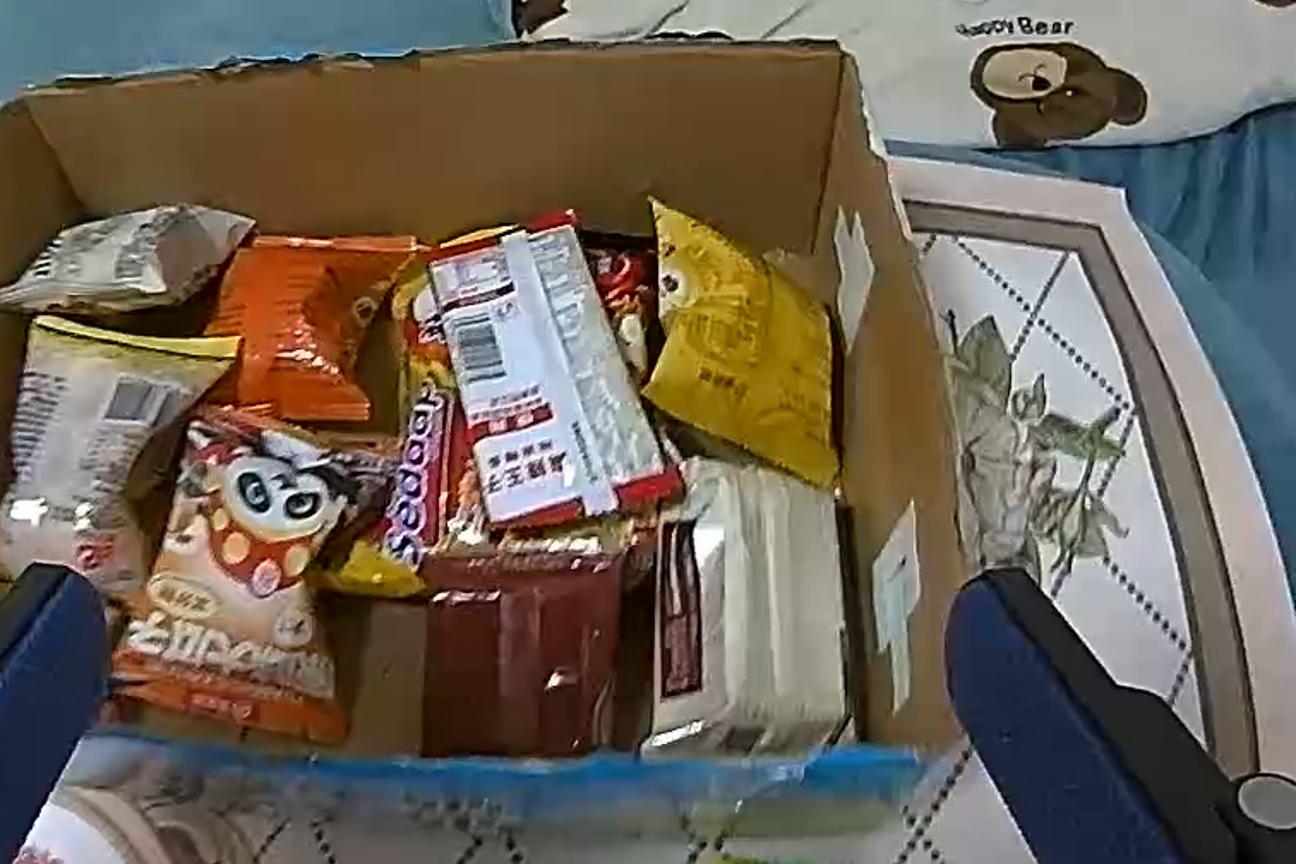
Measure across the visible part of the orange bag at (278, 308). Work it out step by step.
Real size: about 5.9 cm
Edge pixels: (220, 292), (365, 332)
Size in pixels = sqrt((365 - 220)^2 + (332 - 292)^2) = 150 px
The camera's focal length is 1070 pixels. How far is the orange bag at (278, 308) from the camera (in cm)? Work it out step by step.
Depth = focal length * real size / size in pixels = 1070 * 5.9 / 150 = 42.1 cm
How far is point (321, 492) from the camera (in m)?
0.346
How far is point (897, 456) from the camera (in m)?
0.308
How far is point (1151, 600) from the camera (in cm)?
30.9
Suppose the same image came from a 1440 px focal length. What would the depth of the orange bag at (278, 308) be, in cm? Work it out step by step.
Depth = focal length * real size / size in pixels = 1440 * 5.9 / 150 = 56.6 cm
